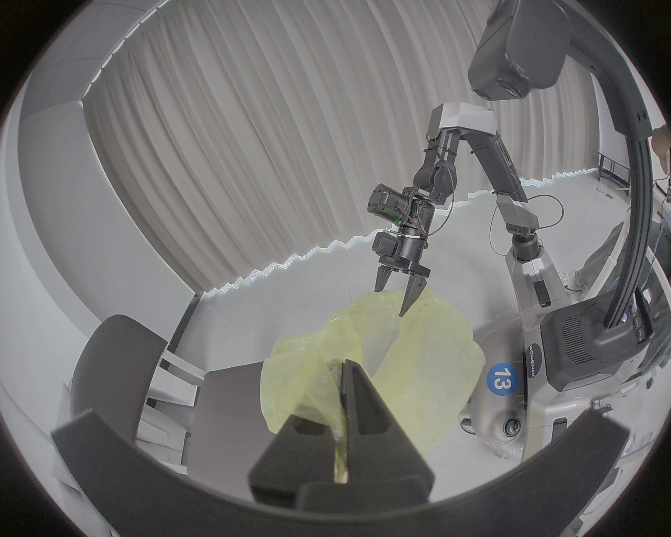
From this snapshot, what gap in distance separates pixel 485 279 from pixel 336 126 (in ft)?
4.429

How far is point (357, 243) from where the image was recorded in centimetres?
154.7

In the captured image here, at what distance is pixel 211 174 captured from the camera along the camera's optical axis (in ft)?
3.764

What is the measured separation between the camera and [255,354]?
102.7cm

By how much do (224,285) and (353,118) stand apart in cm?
194.3

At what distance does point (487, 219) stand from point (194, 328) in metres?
2.840

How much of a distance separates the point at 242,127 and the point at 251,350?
5.015ft

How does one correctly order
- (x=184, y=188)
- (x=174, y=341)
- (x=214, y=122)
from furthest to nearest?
(x=174, y=341) > (x=184, y=188) > (x=214, y=122)

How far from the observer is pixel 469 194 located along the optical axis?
1458mm

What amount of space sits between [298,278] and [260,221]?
569mm

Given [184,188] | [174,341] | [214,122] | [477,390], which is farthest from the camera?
[174,341]

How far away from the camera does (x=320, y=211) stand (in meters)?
1.448

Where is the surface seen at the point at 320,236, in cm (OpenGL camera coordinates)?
(-13.7, 28.3, -153.3)

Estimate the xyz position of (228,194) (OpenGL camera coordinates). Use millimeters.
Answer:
(-887, 612, -1284)

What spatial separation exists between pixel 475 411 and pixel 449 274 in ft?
2.568

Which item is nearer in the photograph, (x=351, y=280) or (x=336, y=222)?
(x=351, y=280)

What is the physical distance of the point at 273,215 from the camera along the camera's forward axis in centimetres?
140.2

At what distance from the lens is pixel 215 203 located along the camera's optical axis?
49.24 inches

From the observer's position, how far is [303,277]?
144.0 centimetres

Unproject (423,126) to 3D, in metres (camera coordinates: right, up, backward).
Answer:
(0.624, 1.025, -1.010)

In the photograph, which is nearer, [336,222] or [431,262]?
[431,262]

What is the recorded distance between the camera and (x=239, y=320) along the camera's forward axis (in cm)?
132.8

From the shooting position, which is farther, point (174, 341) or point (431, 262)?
point (174, 341)
